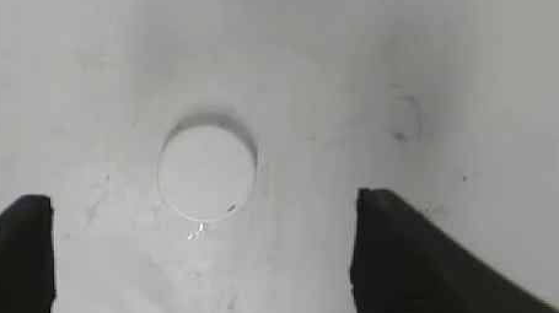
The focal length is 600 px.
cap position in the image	(207, 173)
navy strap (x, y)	No navy strap visible.
